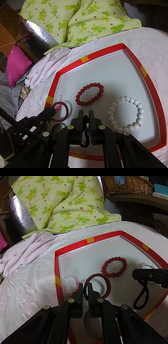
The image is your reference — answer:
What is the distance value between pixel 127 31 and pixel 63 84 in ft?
1.46

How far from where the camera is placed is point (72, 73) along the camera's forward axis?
0.28m

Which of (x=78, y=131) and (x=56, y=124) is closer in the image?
(x=78, y=131)

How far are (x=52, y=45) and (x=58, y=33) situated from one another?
0.26 meters

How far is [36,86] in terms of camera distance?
50.1cm

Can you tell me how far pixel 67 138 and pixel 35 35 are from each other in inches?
43.21

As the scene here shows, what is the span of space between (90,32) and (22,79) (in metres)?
0.73

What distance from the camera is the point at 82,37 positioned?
0.52m

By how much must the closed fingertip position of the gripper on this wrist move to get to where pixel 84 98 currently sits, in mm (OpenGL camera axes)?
(-3, 15, -62)

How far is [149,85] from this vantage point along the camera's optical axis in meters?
0.11

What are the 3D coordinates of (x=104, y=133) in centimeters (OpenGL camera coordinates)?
(2.0, -4.7, -6.4)

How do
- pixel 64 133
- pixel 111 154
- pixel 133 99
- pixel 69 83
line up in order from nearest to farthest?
pixel 111 154
pixel 64 133
pixel 133 99
pixel 69 83

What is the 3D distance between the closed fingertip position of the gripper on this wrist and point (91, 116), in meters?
0.03

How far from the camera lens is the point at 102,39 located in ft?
1.25

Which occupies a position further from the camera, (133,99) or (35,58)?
(35,58)

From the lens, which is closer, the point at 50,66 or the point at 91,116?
the point at 91,116

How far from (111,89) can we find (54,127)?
0.568 feet

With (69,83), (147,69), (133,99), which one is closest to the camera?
(133,99)

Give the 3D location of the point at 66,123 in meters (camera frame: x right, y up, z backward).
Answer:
(-0.042, -0.094, -0.169)

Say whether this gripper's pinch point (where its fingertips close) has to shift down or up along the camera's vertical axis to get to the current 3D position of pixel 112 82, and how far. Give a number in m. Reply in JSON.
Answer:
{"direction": "up", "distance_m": 0.052}

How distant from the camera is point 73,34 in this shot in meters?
0.59

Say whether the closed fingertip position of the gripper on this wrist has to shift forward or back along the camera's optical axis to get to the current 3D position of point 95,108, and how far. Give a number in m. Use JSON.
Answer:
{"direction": "forward", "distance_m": 0.030}

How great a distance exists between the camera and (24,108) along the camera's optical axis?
15.93 inches

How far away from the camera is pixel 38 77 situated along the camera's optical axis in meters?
0.50

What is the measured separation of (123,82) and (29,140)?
0.21 meters

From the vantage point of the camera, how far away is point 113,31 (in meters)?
0.37

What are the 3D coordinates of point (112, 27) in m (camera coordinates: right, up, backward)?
(0.176, 0.369, -0.392)
